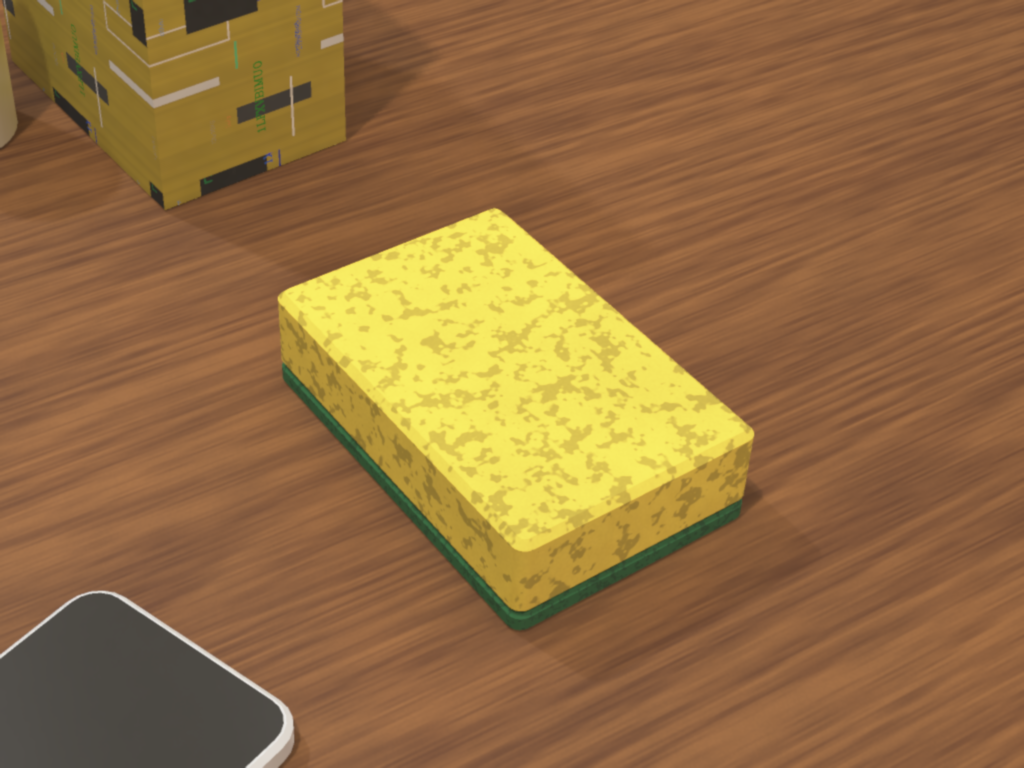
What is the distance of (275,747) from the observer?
1.337 ft

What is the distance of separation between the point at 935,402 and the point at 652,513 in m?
0.110

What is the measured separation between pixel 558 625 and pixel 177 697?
0.093m

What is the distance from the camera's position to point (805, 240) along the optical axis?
567mm

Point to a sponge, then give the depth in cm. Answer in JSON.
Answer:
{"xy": [513, 414], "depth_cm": 45.7}

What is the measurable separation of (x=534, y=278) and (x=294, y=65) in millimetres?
121

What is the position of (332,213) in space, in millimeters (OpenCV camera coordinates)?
(-56, -53, 568)

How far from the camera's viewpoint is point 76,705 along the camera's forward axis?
41.3cm

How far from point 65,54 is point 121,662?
0.776ft

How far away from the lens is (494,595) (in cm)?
44.6

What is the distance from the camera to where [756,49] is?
649 mm

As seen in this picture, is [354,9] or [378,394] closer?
[378,394]

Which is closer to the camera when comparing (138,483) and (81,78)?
(138,483)

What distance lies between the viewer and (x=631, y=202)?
57.8cm

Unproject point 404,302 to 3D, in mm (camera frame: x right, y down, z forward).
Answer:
(-29, -22, 488)

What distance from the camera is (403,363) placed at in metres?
0.470

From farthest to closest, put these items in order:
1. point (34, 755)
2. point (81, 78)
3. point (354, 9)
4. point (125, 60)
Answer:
1. point (354, 9)
2. point (81, 78)
3. point (125, 60)
4. point (34, 755)

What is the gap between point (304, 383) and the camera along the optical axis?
19.52 inches
